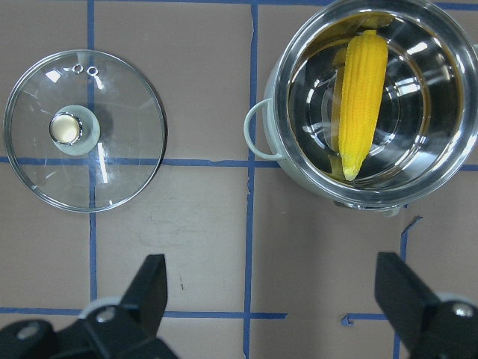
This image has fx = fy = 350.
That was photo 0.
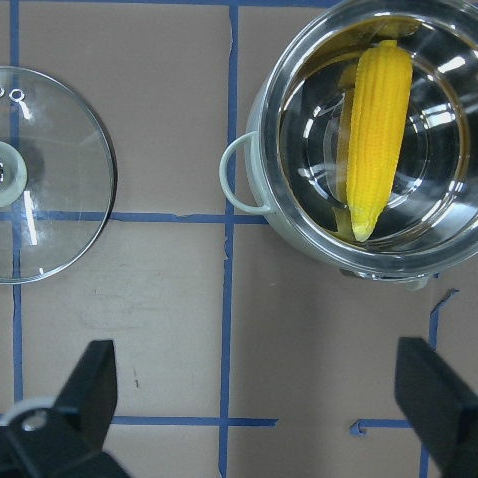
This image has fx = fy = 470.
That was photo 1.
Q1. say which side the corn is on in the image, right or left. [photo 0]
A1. right

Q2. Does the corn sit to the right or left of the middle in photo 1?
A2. right

